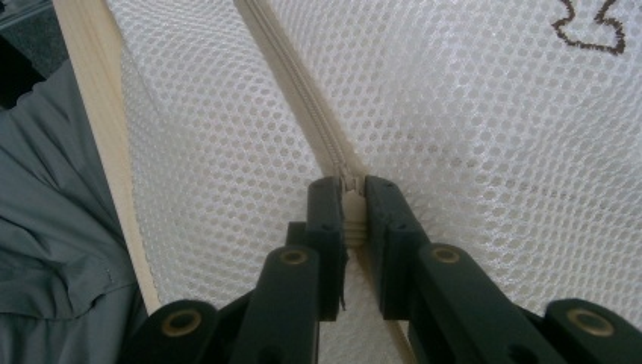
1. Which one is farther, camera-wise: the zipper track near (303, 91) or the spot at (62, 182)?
The spot at (62, 182).
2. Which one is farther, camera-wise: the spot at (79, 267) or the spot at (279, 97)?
The spot at (79, 267).
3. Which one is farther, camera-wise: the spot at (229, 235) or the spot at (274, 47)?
The spot at (274, 47).
